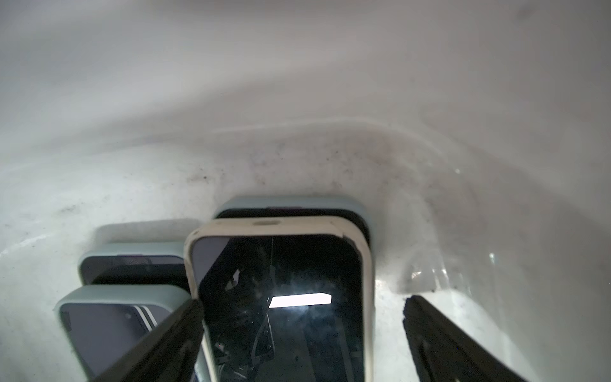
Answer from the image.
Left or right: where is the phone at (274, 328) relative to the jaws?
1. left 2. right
1. left

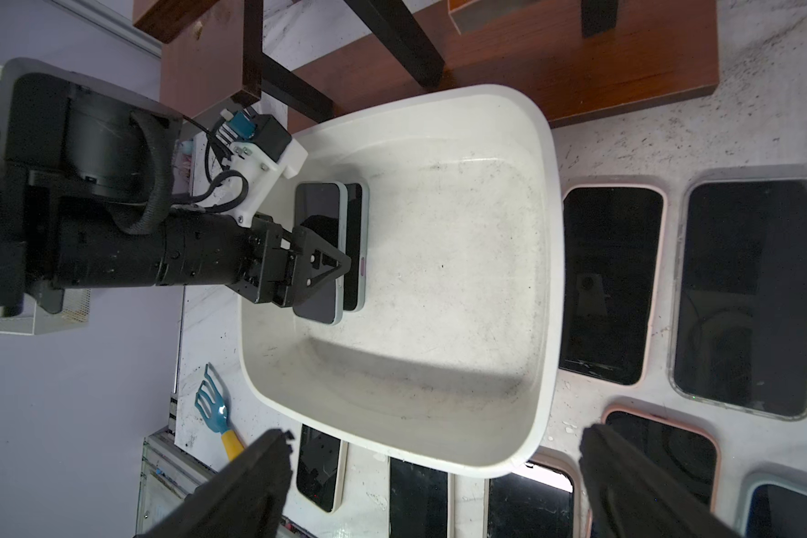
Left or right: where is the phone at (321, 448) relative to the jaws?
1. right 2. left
2. left

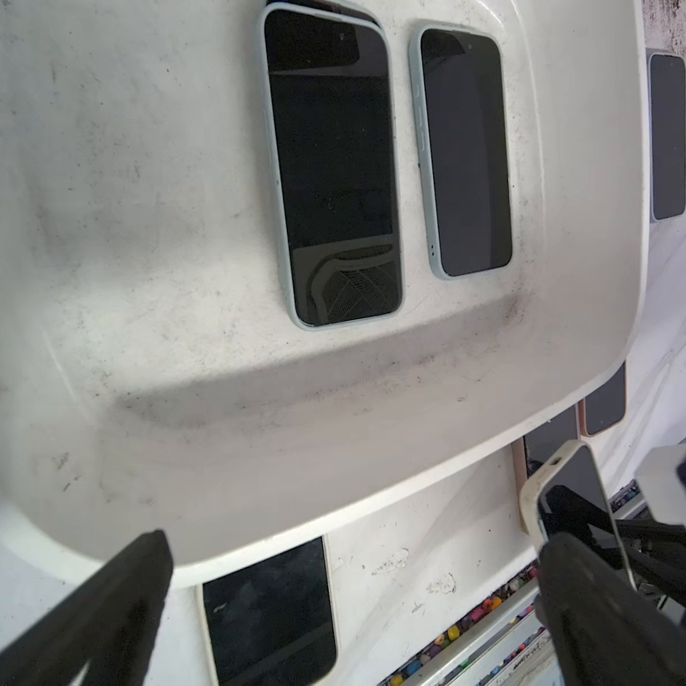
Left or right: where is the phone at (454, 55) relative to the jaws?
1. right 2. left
1. right

